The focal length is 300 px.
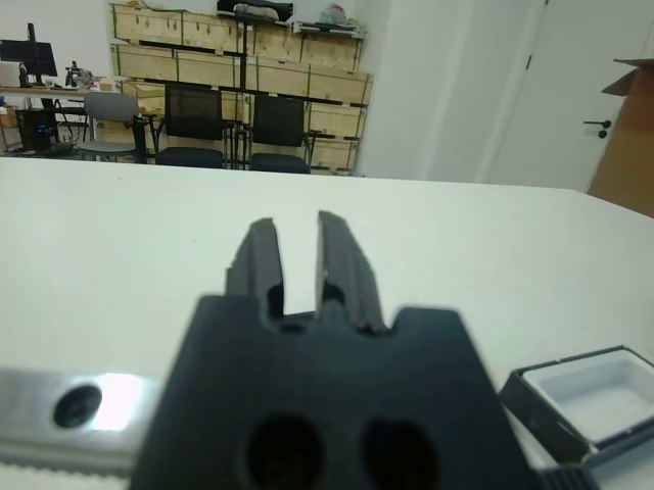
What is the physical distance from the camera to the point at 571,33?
7.826 ft

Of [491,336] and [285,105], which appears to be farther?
[285,105]

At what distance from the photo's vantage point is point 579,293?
0.32 m

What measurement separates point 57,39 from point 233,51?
1.73m

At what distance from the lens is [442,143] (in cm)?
305.6

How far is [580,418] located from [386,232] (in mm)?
277

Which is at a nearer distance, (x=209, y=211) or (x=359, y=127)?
(x=209, y=211)

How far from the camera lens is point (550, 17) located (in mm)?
2524

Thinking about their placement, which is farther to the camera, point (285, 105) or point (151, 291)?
point (285, 105)

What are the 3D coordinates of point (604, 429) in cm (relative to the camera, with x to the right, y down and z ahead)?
(14.6, 9.1, 14.3)

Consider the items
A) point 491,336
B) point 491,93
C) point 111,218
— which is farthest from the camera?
point 491,93

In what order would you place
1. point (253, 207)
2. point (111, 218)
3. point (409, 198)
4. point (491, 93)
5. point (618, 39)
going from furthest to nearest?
point (491, 93) > point (618, 39) > point (409, 198) > point (253, 207) > point (111, 218)

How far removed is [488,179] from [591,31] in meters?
1.40

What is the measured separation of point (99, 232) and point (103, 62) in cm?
369.6

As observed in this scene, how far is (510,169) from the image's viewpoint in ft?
9.70

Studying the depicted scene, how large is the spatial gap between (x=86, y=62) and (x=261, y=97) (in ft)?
6.06

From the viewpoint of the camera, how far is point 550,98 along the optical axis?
2.59 meters

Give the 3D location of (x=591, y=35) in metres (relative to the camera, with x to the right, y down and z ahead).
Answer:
(2.207, -1.676, 2.257)

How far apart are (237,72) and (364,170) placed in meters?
1.56

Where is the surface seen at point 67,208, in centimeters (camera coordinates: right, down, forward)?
(-29.9, -4.7, 36.6)

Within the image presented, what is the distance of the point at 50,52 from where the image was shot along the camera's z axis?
2.79 m

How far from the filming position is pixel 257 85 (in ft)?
9.61

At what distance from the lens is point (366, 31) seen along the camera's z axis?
296.9 centimetres
